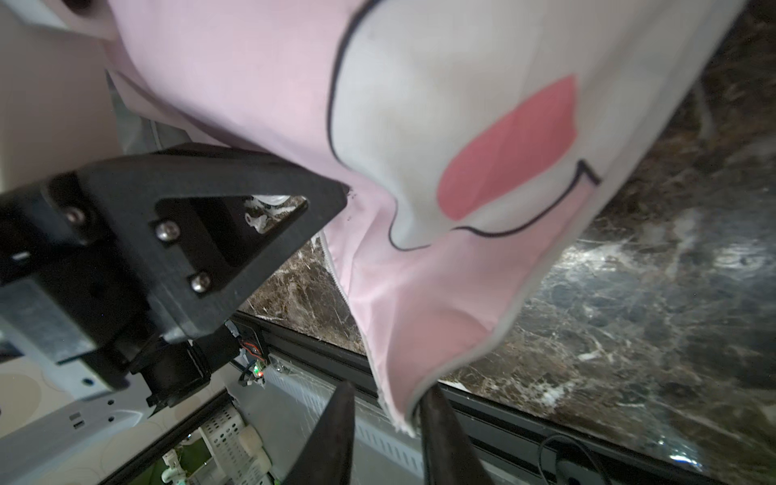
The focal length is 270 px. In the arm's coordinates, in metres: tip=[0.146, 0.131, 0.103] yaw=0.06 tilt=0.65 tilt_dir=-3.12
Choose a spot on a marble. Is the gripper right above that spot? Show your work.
Marble: pixel (634, 354)
Going straight down, the gripper lands at: (387, 396)
Error right in the image ≈ 0.076 m
Error up in the image ≈ -0.017 m (measured parallel to the ground, though from here the point appears above the landing spot)
Image right, in the arm's axes = (cos(yaw), sin(yaw)) = (cos(0.06), sin(0.06)) = (0.998, 0.060)
Image up, in the arm's axes = (-sin(yaw), cos(yaw)) = (-0.060, 0.998)
Move = error right × image right + error up × image up = 0.076 × (0.998, 0.060) + (-0.017) × (-0.060, 0.998) = (0.077, -0.012) m
New position = tip + move = (0.146, 0.131) + (0.077, -0.012) = (0.223, 0.119) m
Length of the move = √(0.077² + (-0.012)²) = 0.078 m
Lined up (within 0.02 m)? 0.078 ≥ 0.02, so no
